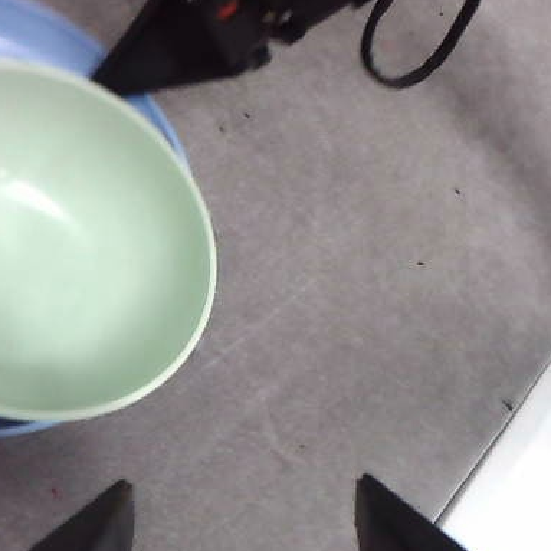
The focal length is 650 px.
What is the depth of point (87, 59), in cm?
31.5
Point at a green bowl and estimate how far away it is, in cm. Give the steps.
Location: (20, 235)
Endpoints: (19, 64), (19, 417)
Apparent size = 417 − 64 = 353 px
Physical size ≈ 14.2 cm
Distance = focal length × physical size / apparent size = 650 × 14.2 / 353 = 26.1 cm
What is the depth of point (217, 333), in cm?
34.8
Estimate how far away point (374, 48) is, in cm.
49.6
